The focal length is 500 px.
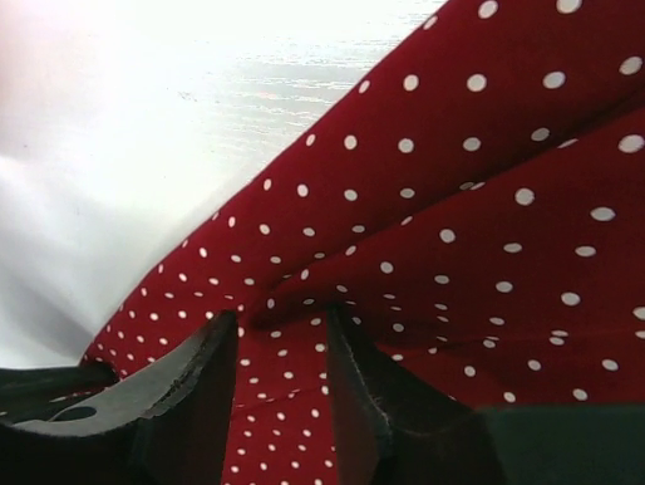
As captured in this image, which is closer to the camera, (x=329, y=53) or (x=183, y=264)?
(x=329, y=53)

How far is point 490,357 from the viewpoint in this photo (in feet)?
0.43

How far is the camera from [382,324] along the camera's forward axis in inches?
5.45

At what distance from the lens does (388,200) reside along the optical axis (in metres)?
0.12

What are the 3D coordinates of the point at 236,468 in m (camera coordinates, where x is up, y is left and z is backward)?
(-0.102, 0.039, -0.220)

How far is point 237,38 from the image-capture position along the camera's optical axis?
0.424ft

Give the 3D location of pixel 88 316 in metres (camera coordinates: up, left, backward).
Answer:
(-0.037, 0.117, -0.240)

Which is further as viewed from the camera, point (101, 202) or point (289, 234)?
point (101, 202)

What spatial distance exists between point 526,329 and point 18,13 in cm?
18.8

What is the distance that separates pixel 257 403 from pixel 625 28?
16.2 cm

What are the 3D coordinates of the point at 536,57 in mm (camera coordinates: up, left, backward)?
(33, -38, -90)

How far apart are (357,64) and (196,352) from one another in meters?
0.07

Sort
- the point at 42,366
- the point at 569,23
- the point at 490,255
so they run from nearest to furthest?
the point at 569,23 < the point at 490,255 < the point at 42,366

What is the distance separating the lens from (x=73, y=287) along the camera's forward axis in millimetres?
235

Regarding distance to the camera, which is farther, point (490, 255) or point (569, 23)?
point (490, 255)

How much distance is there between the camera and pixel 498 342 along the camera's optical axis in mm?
129

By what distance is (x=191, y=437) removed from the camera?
0.07m

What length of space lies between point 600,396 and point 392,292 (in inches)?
2.20

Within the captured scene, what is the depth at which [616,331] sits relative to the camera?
110mm

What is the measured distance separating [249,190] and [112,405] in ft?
0.25

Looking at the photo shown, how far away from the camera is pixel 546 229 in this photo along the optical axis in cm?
10.2

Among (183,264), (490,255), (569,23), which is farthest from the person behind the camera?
(183,264)

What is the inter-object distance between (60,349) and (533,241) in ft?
0.88
